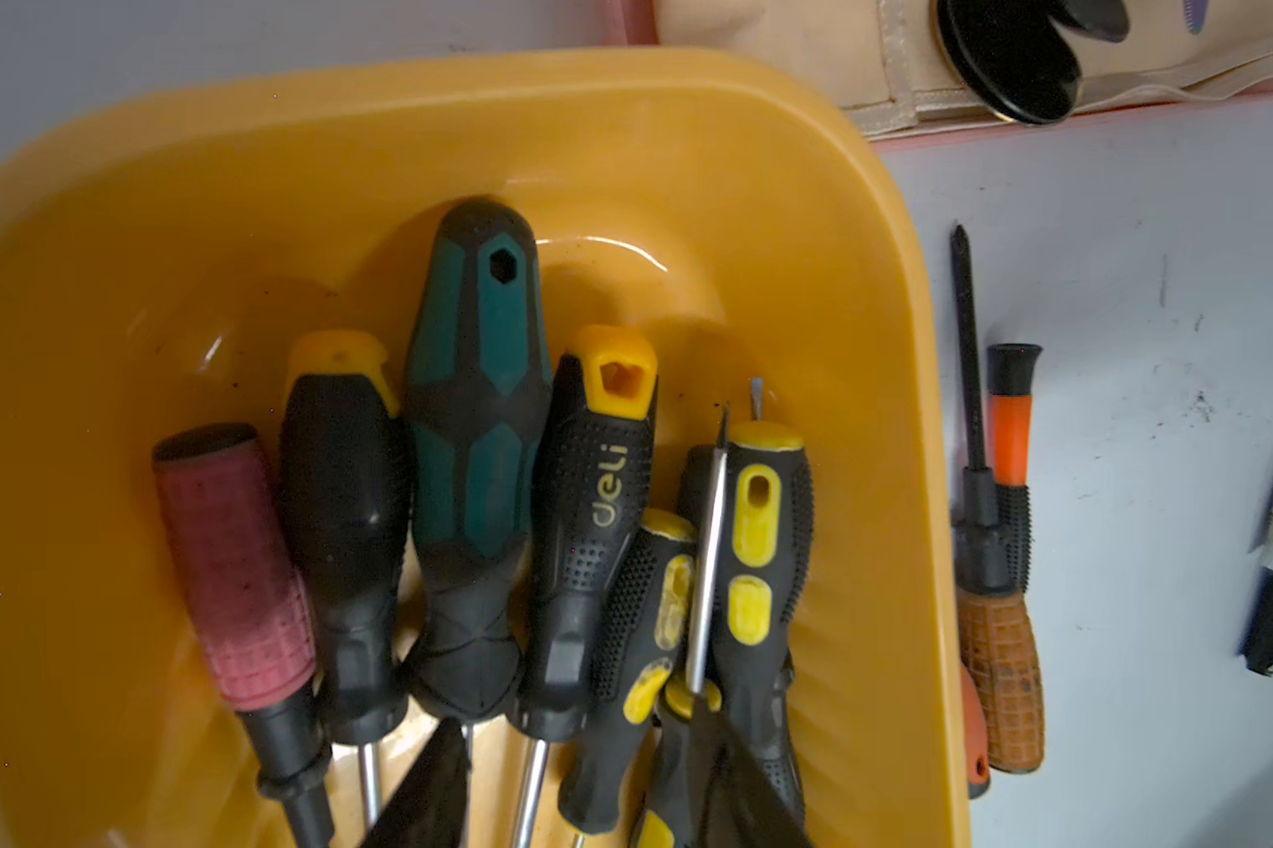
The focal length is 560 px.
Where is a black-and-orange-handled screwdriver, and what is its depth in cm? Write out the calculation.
Pixel: (1009, 358)
Edges: (1004, 542), (1014, 343)
Size in the image = sqrt((1014 - 1004)^2 + (542 - 343)^2) = 199 px
True size ≈ 6.7 cm
Distance from the camera = focal length * true size / size in the image = 560 * 6.7 / 199 = 18.9 cm
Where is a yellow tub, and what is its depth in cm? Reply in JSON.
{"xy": [94, 752], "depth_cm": 8.8}
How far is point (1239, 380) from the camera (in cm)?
26.9
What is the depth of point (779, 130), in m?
0.099
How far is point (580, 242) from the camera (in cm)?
14.7
